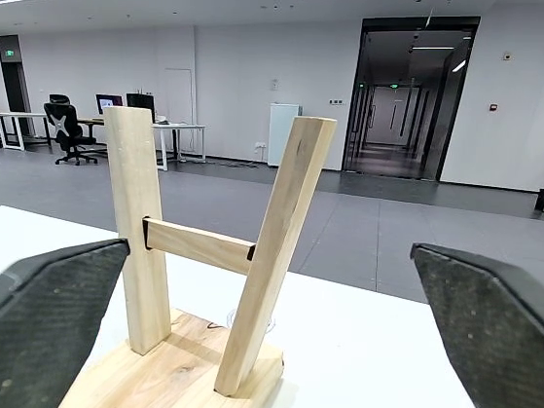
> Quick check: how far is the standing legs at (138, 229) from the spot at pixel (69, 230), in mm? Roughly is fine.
436 millimetres
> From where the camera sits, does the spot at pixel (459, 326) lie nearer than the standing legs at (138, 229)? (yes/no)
Yes
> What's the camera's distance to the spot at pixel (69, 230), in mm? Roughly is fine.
584 millimetres
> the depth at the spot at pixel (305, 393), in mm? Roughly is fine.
251 millimetres
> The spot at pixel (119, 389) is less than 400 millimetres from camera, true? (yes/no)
Yes
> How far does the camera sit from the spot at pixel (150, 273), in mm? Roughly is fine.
265 millimetres
